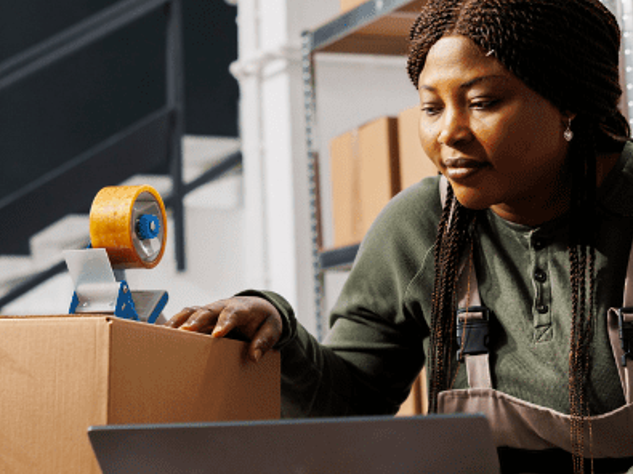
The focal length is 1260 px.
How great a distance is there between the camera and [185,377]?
890mm

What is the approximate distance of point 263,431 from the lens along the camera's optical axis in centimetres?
67

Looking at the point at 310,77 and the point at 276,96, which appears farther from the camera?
the point at 276,96

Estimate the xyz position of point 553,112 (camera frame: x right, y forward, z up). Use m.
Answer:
(0.21, 1.12, 0.11)

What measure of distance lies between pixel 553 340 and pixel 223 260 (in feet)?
10.2

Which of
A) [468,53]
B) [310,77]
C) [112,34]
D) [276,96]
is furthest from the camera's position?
[112,34]

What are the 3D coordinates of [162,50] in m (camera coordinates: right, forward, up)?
(-0.65, 5.32, 0.79)

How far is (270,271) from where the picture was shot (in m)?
4.18

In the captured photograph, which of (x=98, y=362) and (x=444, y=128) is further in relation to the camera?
(x=444, y=128)

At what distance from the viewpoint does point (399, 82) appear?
12.6 ft

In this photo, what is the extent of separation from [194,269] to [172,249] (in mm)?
137

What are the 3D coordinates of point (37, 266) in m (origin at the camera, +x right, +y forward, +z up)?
(-0.97, 4.35, -0.10)

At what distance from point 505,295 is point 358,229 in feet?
6.01

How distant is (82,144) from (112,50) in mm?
435

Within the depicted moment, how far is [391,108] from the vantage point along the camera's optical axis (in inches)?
152

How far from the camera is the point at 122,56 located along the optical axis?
5.22m

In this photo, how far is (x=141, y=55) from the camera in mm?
5273

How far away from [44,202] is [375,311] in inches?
127

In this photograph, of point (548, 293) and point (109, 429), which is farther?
point (548, 293)

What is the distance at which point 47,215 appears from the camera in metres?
4.36

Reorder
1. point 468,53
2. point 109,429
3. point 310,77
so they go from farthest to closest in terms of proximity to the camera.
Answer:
point 310,77
point 468,53
point 109,429

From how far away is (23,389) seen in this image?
0.82 m

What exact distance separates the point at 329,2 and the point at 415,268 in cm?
289
